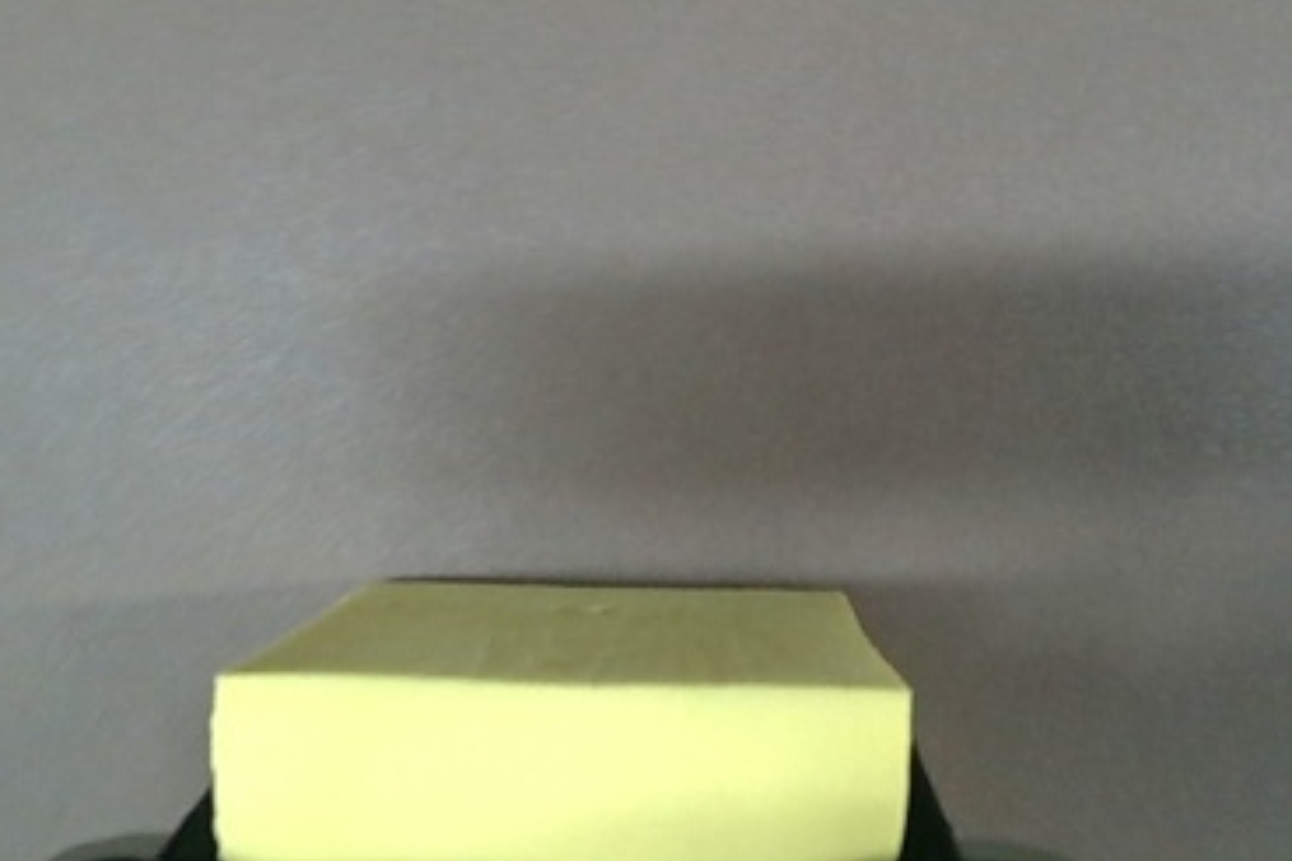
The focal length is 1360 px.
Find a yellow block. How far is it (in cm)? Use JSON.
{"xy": [561, 841], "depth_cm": 11.6}
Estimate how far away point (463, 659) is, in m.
0.127
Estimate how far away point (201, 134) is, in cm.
18.6
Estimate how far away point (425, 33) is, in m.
0.186
